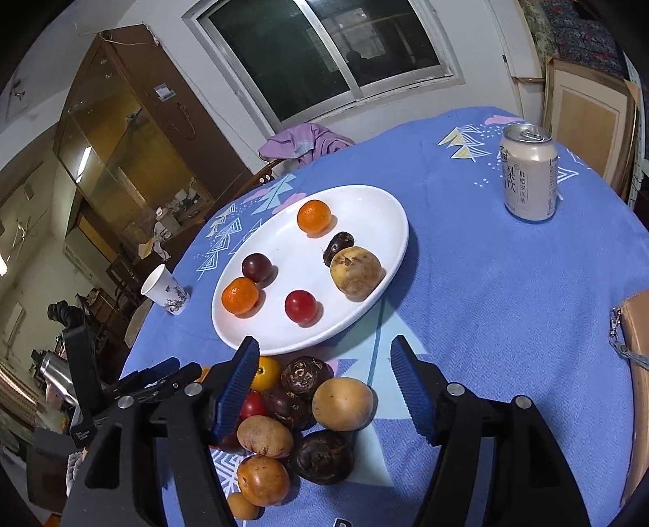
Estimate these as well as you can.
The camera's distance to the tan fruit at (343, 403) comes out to 15.2 centimeters.
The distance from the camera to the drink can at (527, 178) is 16.0 centimeters.
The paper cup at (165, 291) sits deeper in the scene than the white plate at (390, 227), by 12.2 centimeters.
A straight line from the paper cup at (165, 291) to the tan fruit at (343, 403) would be 38.3 centimeters long.
